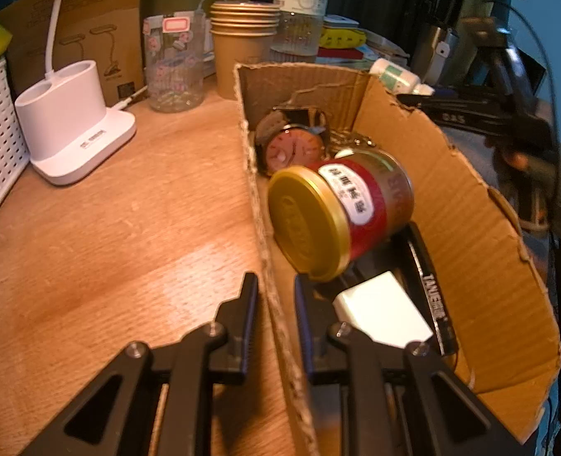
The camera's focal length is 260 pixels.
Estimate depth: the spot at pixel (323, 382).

2.8 in

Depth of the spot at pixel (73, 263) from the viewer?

4.6 in

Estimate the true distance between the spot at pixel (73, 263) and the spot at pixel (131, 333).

2.4 in

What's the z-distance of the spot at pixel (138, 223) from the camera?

5.7 in

